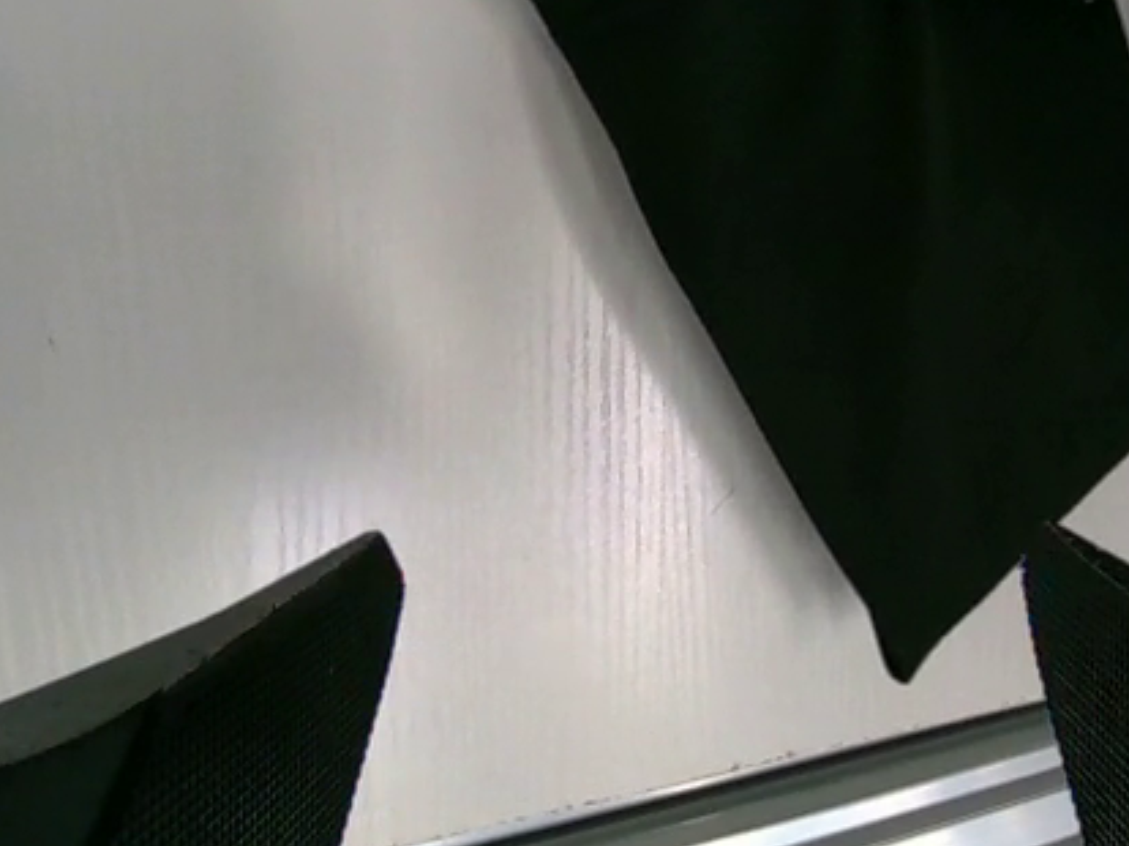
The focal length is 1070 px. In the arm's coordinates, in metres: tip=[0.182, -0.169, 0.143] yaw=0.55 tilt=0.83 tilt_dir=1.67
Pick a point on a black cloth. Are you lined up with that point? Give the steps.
Black cloth: at (950, 238)
Where the gripper would land if it went straight down: (482, 424)
Offset right in the image ≈ 0.133 m
Offset up in the image ≈ 0.046 m
Image right, in the arm's axes = (cos(yaw), sin(yaw)) = (cos(0.55), sin(0.55)) = (0.853, 0.523)
Image up, in the arm's axes = (-sin(yaw), cos(yaw)) = (-0.523, 0.853)
Move = offset right · image right + offset up · image up = 0.133 · (0.853, 0.523) + 0.046 · (-0.523, 0.853) = (0.089, 0.109) m
New position = tip + move = (0.182, -0.169) + (0.089, 0.109) = (0.271, -0.060) m
Length of the move = √(0.089² + 0.109²) = 0.141 m
Lined up (within 0.02 m)? 0.141 ≥ 0.02, so no
